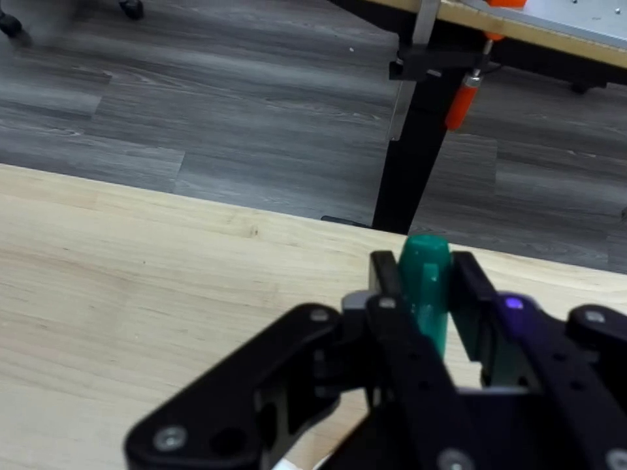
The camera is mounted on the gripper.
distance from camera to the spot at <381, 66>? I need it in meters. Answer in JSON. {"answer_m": 1.54}
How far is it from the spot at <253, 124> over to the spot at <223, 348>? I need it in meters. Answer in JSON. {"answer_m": 1.21}
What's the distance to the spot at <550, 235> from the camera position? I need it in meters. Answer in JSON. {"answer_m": 1.31}
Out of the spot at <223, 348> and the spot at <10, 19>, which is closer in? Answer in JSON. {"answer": "spot at <223, 348>"}
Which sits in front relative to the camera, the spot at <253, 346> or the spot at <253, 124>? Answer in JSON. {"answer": "spot at <253, 346>"}
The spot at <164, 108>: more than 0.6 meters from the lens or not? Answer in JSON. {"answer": true}
